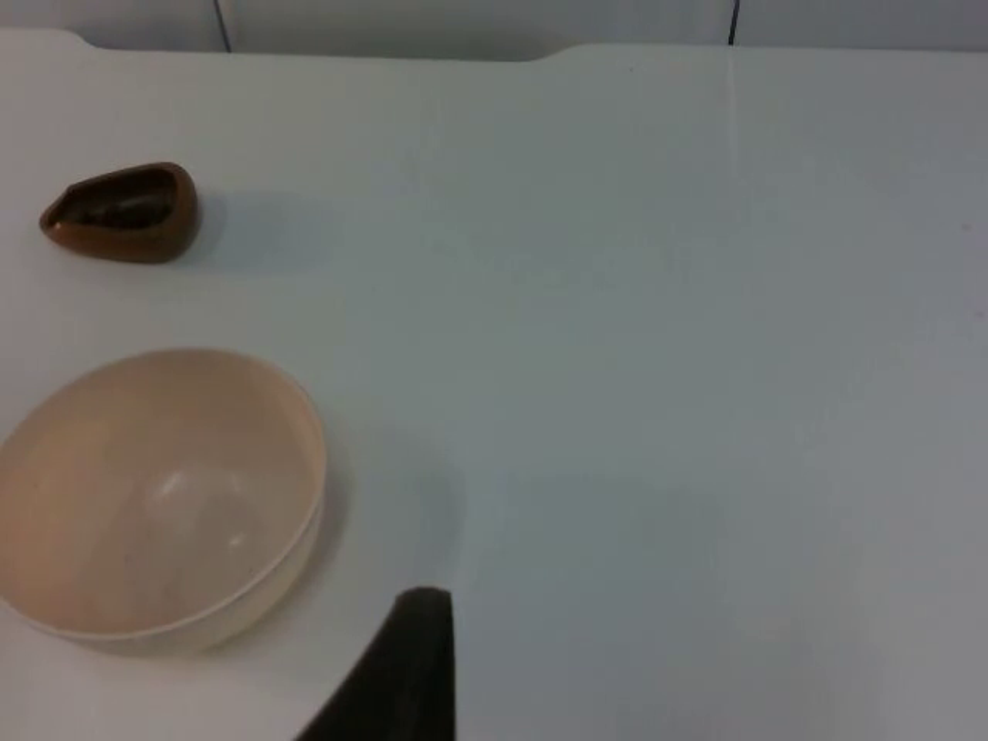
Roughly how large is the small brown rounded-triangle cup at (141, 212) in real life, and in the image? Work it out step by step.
Real size: about 9.4 cm
Edges: (45, 212), (196, 212)
Apparent size = 196 - 45 = 151 px
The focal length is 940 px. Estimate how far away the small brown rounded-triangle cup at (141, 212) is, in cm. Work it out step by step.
Depth = focal length * real size / apparent size = 940 * 9.4 / 151 = 58.5 cm
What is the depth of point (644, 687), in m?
0.396
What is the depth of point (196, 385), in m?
0.449
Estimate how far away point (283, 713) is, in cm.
39.6
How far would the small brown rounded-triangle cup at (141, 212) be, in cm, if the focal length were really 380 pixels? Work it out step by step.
Depth = focal length * real size / apparent size = 380 * 9.4 / 151 = 23.7 cm
